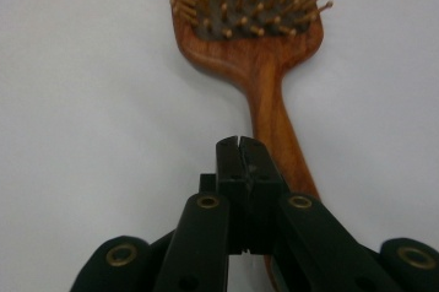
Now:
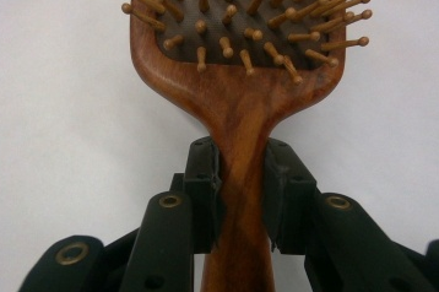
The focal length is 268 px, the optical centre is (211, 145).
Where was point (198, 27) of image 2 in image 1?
moved
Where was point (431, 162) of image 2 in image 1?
[402, 53]
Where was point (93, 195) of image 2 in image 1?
[54, 101]
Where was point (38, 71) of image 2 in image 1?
out of view
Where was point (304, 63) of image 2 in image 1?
moved
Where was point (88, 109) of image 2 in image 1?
[45, 24]
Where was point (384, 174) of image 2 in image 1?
[353, 66]
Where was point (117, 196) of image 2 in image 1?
[78, 101]
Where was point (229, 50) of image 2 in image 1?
moved
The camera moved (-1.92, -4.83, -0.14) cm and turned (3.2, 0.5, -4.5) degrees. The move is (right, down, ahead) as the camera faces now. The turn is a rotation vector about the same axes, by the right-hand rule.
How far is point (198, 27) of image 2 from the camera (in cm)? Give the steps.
Match in image 1: it moved, so can't triangulate
Depth by eye ≈ 7.8 cm
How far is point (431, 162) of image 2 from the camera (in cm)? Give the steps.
Match in image 1: (402, 53)
Lens distortion: small
Corrected for the turn = (402, 53) rotated by (-3.2, -0.5, 4.5) degrees = (401, 85)
Shift in y = 85 − 162 = -77 px
Pixels from centre = 85 − 145 = -60 px
Depth = (focal length × move down − pixels from centre × move ahead) ÷ shift = (268 × (-4.83) − (-60) × (-0.14)) ÷ (-77) = (-1294.44 − 8.4) ÷ (-77) = -1302.84 ÷ (-77) = 16.9 cm
